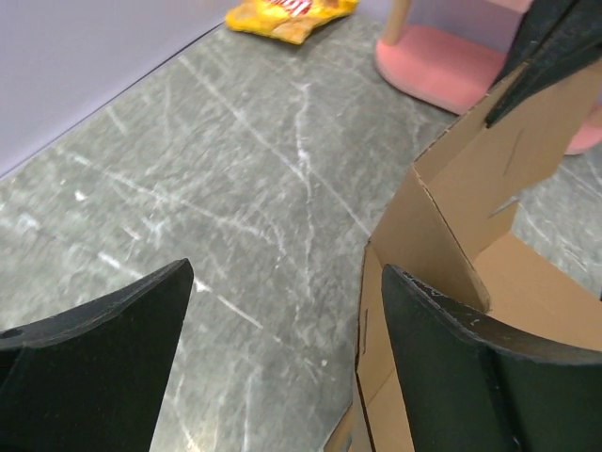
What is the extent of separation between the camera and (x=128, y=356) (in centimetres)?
9.7

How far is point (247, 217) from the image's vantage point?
18.46 inches

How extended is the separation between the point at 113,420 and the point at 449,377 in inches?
3.21

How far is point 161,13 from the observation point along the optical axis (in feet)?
1.78

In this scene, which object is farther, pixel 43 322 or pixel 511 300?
pixel 511 300

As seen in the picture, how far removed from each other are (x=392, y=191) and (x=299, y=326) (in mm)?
231

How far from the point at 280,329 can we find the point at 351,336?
0.260 feet

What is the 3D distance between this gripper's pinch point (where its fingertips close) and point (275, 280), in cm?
28.8

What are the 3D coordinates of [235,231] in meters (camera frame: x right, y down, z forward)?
(-0.080, 0.003, 0.458)

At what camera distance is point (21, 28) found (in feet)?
1.31

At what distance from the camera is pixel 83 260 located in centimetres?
41.9

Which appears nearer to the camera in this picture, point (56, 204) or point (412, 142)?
point (56, 204)

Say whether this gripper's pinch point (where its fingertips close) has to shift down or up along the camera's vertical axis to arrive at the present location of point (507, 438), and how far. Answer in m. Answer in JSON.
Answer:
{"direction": "down", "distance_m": 0.019}

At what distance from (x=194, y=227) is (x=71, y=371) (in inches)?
15.40

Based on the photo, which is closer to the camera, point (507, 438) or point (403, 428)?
point (507, 438)

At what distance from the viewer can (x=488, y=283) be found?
18.13 inches

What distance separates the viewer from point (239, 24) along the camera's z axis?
2.034 feet

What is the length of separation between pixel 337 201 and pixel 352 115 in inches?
6.49

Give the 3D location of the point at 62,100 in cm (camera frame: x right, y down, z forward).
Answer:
(-31.6, -17.1, 48.6)

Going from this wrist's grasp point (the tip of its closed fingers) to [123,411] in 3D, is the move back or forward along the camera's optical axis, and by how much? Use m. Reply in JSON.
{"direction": "back", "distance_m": 0.055}

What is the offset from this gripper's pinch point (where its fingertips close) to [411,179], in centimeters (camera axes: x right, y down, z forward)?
(5.3, -3.8, 0.7)

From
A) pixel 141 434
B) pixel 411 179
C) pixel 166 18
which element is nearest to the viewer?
pixel 141 434

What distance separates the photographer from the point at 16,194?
0.45 metres

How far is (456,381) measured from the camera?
7.9cm

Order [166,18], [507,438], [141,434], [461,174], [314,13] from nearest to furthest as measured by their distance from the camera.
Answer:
1. [507,438]
2. [141,434]
3. [461,174]
4. [166,18]
5. [314,13]

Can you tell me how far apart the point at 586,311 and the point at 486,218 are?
0.613 ft

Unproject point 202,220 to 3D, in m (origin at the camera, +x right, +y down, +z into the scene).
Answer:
(-0.121, -0.009, 0.460)
